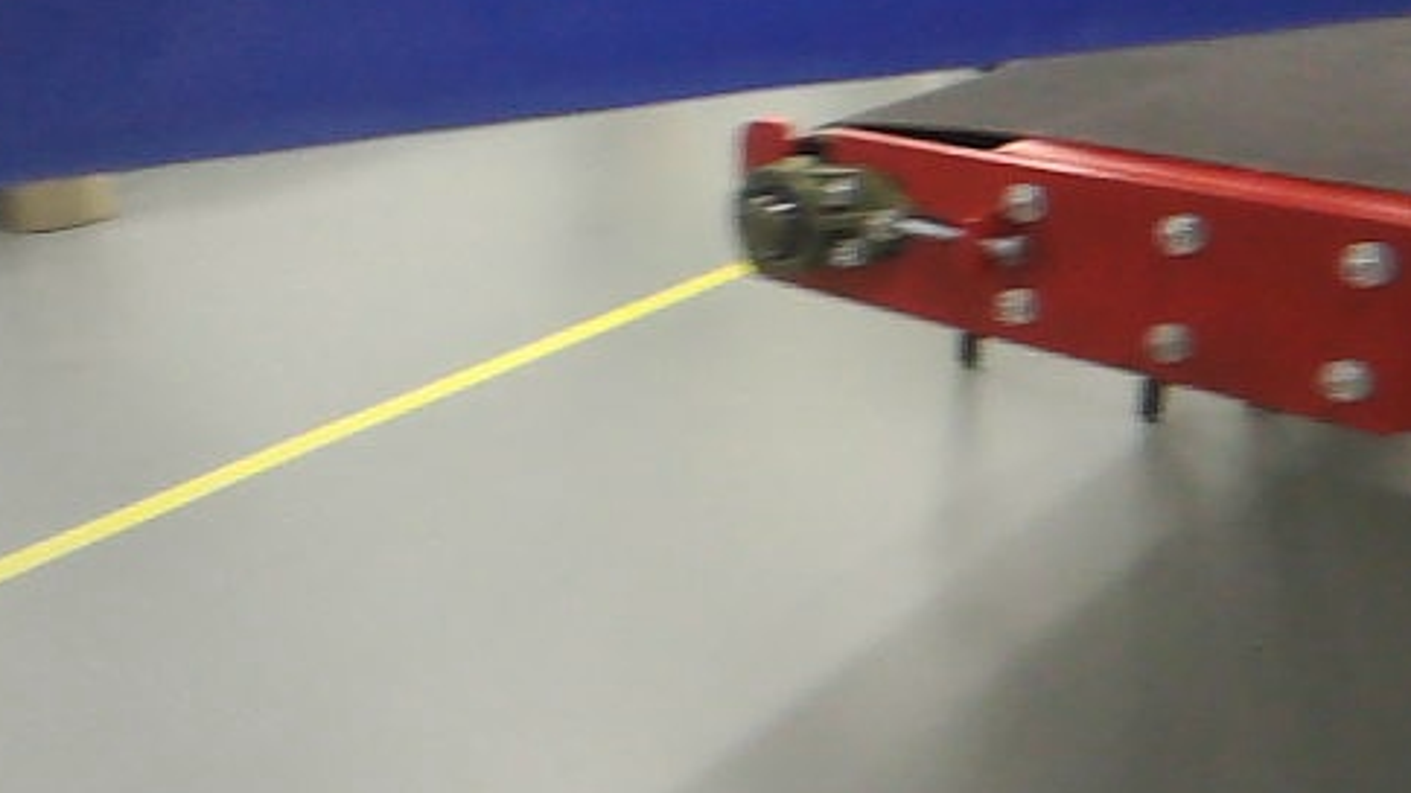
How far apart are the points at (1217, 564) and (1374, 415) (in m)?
1.200
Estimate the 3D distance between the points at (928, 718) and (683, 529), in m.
0.494
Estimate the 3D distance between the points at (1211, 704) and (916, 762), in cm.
33.9
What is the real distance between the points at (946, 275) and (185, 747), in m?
1.148
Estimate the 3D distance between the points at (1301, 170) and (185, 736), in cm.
133.3
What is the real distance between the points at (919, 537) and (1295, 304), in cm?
128.7
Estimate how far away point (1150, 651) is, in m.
1.672
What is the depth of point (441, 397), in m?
2.365
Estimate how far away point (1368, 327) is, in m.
0.644
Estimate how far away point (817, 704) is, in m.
1.608
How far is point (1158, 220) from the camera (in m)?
0.691
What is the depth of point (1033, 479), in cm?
202.7
